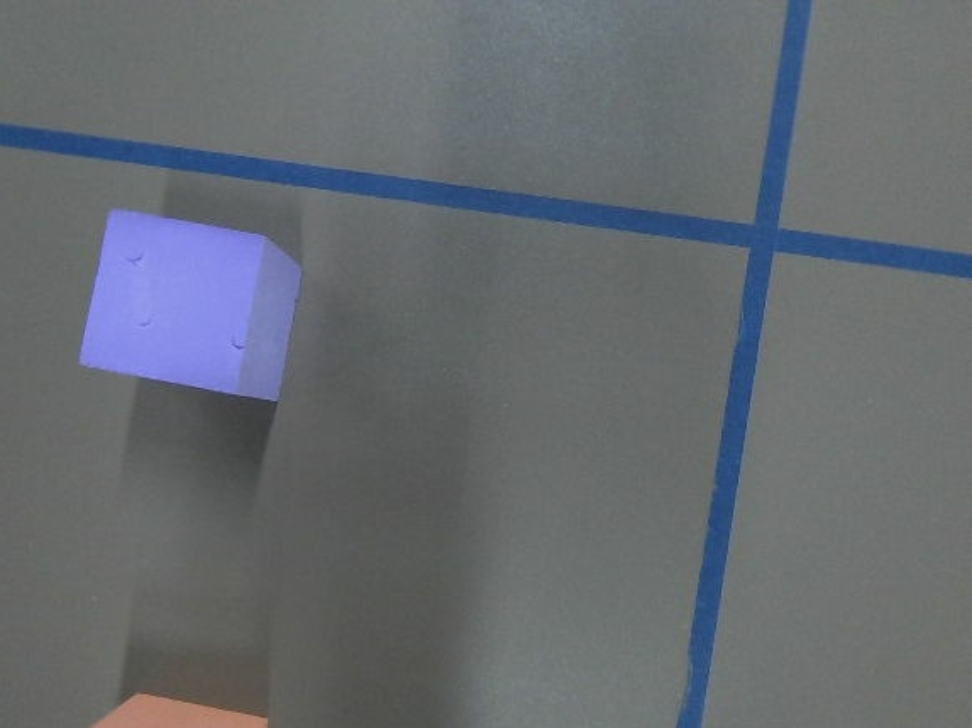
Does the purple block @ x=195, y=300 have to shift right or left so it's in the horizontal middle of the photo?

right

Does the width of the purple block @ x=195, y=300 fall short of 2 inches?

no

